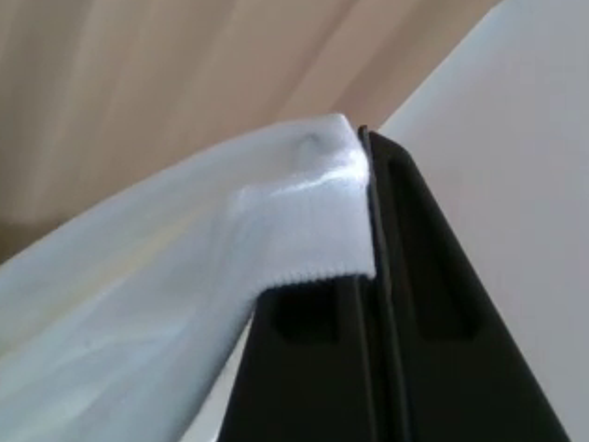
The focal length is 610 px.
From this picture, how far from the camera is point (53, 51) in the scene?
0.870 metres

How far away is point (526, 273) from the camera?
989 mm

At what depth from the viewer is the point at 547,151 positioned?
950 millimetres

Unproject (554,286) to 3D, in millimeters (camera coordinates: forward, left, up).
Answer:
(949, -407, -101)

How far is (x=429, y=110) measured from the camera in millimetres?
1149

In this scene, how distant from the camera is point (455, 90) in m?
1.095

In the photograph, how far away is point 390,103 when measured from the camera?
1211mm

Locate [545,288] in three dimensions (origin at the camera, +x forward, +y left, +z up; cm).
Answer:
(96.1, -39.7, -10.5)

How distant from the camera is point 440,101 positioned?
1125 millimetres

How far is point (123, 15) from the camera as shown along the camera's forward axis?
33.57 inches

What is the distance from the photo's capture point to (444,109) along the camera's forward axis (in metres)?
1.121
